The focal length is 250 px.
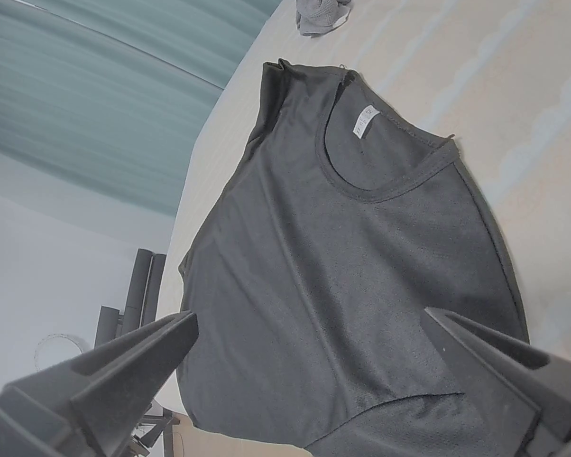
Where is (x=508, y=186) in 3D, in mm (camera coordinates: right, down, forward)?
(122, -19, 103)

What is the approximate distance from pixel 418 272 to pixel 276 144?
0.287 metres

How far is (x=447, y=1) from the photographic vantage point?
0.143 m

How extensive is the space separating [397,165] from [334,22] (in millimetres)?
313

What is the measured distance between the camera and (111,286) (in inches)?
80.06

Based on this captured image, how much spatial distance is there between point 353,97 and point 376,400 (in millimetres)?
265

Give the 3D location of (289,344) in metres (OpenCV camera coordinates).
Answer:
(0.002, 0.107, 0.220)

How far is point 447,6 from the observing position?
14.3cm

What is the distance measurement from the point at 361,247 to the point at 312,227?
6.7 cm

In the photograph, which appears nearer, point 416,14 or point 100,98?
point 416,14

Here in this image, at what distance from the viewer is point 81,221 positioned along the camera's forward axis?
202.1 cm

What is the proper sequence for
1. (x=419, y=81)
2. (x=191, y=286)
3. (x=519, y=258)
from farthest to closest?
1. (x=191, y=286)
2. (x=419, y=81)
3. (x=519, y=258)

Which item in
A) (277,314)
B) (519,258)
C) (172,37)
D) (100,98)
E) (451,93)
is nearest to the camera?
(519,258)

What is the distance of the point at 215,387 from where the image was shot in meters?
0.325

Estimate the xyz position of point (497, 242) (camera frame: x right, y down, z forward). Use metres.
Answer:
(0.108, 0.011, 0.101)

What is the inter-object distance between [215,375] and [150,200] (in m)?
2.573

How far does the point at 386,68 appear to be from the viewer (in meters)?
0.203

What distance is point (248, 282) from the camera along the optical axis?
0.316 meters

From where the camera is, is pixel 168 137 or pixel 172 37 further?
pixel 168 137

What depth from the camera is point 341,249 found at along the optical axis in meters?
0.198

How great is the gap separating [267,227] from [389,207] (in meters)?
0.174

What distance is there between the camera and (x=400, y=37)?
0.191 metres

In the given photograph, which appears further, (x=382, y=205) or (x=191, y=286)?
(x=191, y=286)
